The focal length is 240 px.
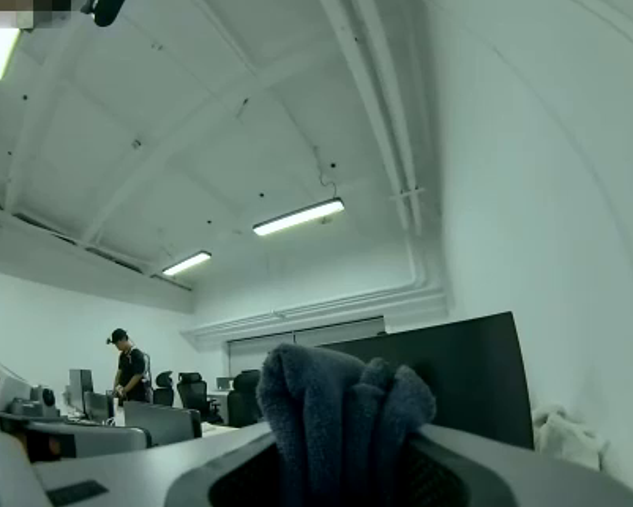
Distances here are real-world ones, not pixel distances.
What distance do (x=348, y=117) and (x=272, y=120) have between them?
762mm

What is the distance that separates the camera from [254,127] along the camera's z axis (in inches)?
94.24

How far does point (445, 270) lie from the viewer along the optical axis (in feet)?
9.995

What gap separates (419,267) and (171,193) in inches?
138.31

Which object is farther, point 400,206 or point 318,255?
point 318,255

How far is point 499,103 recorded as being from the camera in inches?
26.77

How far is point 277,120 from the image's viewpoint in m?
2.352

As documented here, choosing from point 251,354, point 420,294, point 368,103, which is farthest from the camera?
point 251,354

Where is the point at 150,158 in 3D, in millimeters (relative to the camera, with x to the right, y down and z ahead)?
(-1914, -1142, 2504)

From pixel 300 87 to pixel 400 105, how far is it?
0.969 meters

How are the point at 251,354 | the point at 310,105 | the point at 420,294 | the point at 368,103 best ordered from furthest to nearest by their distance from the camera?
the point at 251,354 > the point at 420,294 > the point at 310,105 > the point at 368,103

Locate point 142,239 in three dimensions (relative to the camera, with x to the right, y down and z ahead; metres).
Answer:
(-3.119, -0.346, 3.920)

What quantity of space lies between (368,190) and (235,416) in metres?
3.072

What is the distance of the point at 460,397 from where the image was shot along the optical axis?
36.1 centimetres

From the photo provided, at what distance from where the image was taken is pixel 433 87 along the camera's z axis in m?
1.532

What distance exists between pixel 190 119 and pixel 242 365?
4.474 metres

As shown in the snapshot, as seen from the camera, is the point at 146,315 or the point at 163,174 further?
the point at 146,315

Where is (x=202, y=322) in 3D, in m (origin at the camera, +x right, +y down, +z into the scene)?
(-2.618, 1.502, 5.074)

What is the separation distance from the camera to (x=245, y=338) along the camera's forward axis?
4833mm

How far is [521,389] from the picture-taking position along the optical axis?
313mm

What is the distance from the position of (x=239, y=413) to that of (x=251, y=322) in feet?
8.607

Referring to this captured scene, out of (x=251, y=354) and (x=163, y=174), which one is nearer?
(x=163, y=174)

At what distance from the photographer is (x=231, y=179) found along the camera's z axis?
303.2cm
